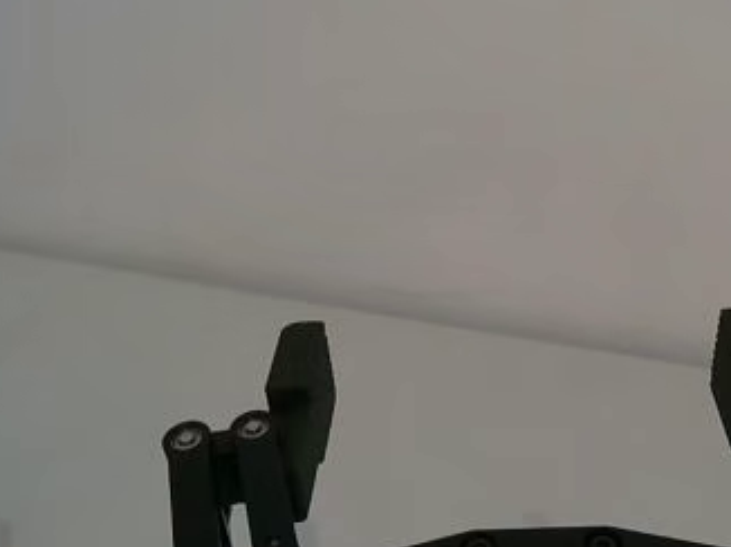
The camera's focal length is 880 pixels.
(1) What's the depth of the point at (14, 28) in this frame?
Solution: It's roughly 537 mm from the lens.
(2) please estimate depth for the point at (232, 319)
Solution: Estimated at 526 mm.
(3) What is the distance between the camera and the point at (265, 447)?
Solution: Around 150 mm.
